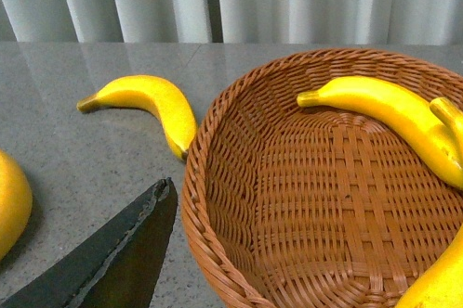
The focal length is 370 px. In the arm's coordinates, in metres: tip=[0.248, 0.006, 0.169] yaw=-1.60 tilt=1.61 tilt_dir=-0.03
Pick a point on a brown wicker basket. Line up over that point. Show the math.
Brown wicker basket: pixel (314, 213)
Where the gripper would land: below the image
Offset right in the image: about 0.010 m
Offset up in the image: about 0.131 m
Image right, in the arm's axes = (cos(yaw), sin(yaw)) = (cos(-1.60), sin(-1.60)) = (-0.029, -1.000)
Image up, in the arm's axes = (-sin(yaw), cos(yaw)) = (1.000, -0.029)
Move = offset right * image right + offset up * image up = 0.010 * (-0.029, -1.000) + 0.131 * (1.000, -0.029) = (0.131, -0.014) m
Target = tip + move = (0.248, 0.006) + (0.131, -0.014) = (0.379, -0.008) m
Length of the move = sqrt(0.131^2 + (-0.014)^2) = 0.132 m
Lined up already (within 0.02 m)? 0.132 >= 0.02, so no
